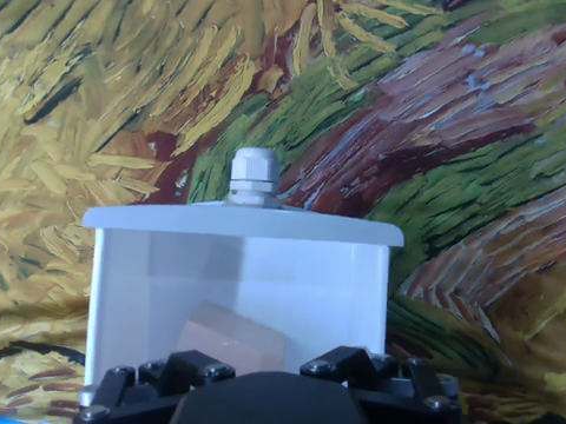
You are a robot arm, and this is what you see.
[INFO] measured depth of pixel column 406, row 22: 45.8 cm
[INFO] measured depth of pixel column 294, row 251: 35.4 cm
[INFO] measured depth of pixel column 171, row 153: 46.0 cm
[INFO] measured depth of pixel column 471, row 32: 45.7 cm
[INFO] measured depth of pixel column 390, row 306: 45.7 cm
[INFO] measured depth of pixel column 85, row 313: 45.9 cm
